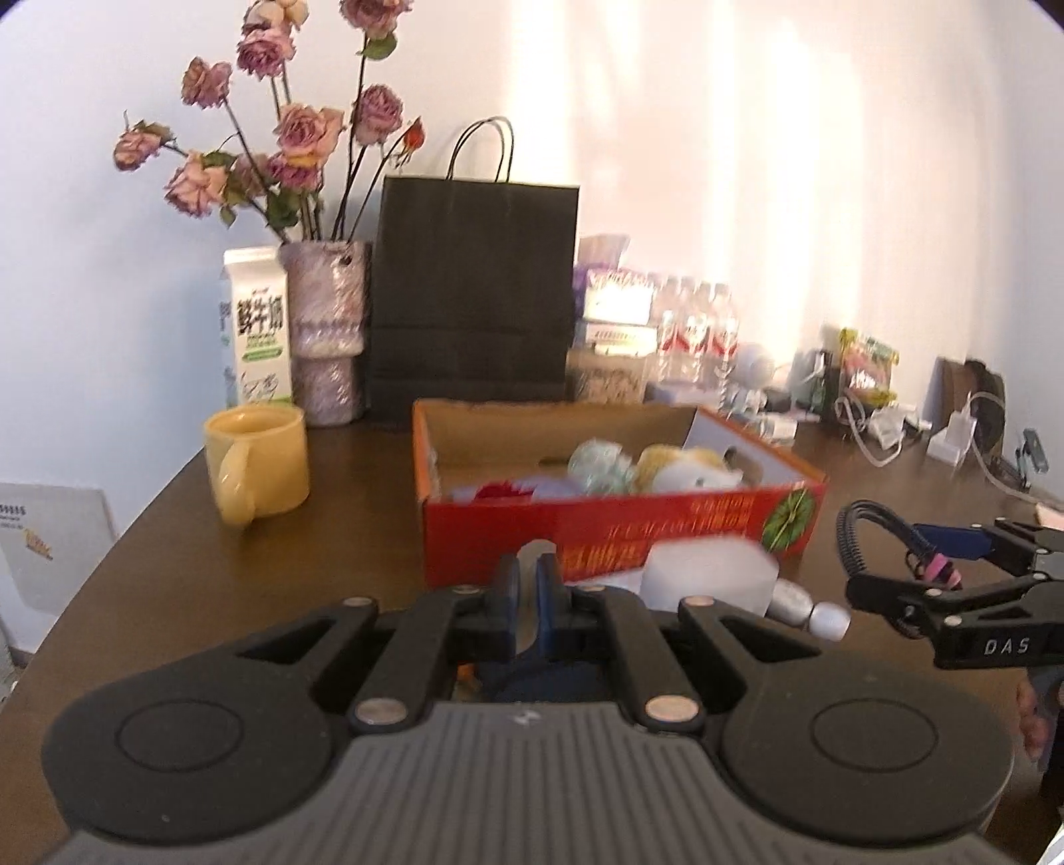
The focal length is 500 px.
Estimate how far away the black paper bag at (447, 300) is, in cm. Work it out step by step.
True size ≈ 26.1 cm
Endpoints: (371, 298), (573, 305)
Size in pixels = √((573 - 371)² + (305 - 298)²) = 202 px
Distance = focal length × true size / size in pixels = 500 × 26.1 / 202 = 64.6 cm
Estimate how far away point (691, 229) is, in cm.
75.4
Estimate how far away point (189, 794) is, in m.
0.04
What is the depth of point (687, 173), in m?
0.72
